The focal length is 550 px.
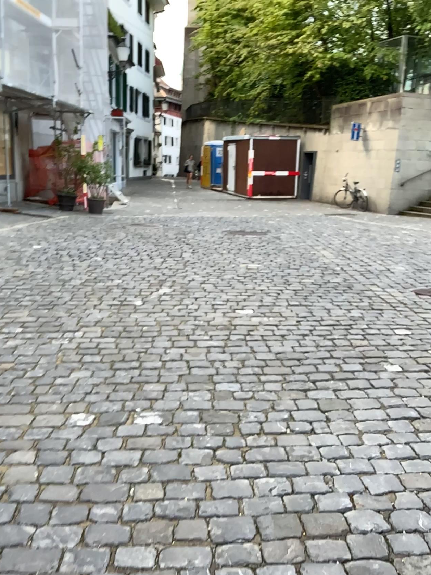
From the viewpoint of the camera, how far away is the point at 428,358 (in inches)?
143

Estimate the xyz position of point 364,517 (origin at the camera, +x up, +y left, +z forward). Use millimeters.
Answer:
(-867, -562, 2061)

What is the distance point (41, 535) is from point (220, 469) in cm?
77

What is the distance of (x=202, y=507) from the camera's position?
213cm

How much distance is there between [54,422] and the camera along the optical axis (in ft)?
9.21

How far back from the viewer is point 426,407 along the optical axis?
2929mm

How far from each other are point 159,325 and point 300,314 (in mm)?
1187

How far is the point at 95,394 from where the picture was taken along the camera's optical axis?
314cm

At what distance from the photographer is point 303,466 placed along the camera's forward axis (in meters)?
2.39

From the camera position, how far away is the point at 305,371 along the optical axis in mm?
3437

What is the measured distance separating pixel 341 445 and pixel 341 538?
637 millimetres

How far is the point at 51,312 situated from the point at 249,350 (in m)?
1.93

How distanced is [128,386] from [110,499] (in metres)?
1.09

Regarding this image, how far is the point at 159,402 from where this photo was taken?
3036 millimetres

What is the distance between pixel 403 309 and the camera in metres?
4.76

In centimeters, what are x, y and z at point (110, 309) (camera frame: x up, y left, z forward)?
(-20, 92, 480)

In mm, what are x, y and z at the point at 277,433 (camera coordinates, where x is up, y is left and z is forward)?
(-711, -303, 2679)

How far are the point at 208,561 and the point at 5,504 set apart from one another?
863mm
